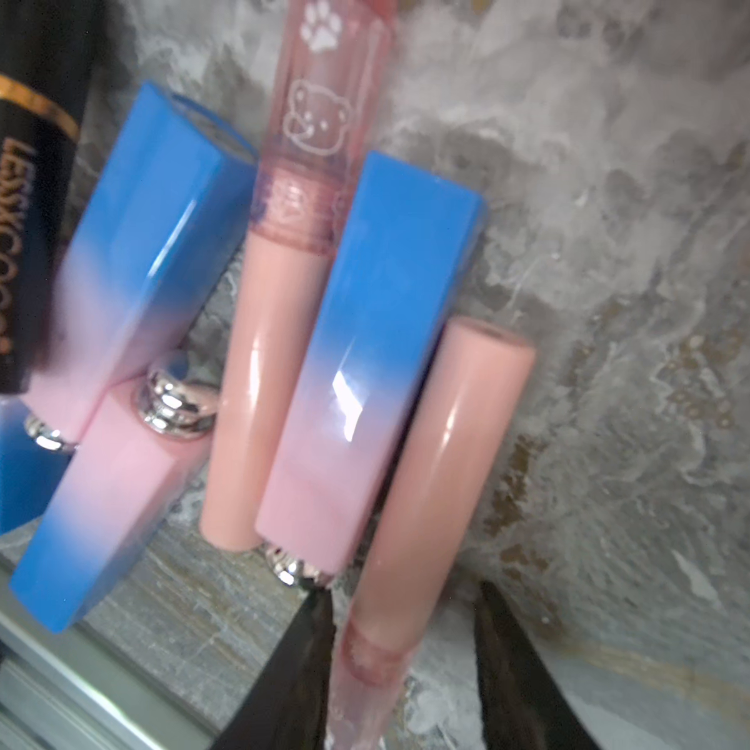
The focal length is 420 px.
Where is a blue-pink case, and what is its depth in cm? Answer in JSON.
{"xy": [369, 337], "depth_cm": 7.0}
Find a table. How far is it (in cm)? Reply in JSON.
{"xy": [740, 324], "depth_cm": 7.1}
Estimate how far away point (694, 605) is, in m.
0.084
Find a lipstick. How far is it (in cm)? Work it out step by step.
Pixel: (440, 454)
Opposite edges: (377, 525), (457, 553)
Apparent size = √((457 − 377)² + (553 − 525)²) = 85 px
True size ≈ 1.6 cm
Depth = focal length × true size / apparent size = 420 × 1.6 / 85 = 7.9 cm
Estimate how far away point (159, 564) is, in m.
0.118
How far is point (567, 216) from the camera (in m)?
0.074
